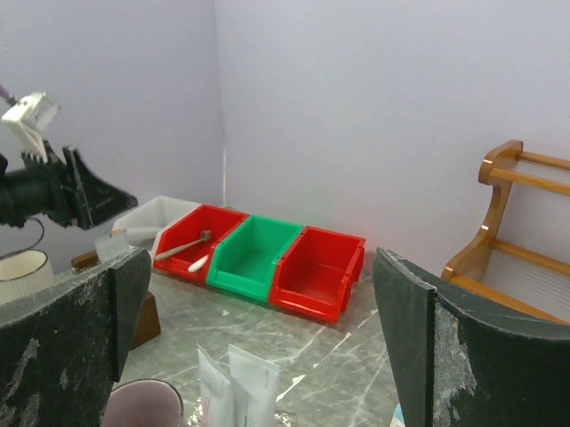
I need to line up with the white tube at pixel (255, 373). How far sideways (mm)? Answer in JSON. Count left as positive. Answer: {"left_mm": 10}
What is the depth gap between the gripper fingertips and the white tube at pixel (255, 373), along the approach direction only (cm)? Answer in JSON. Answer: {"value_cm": 2.2}
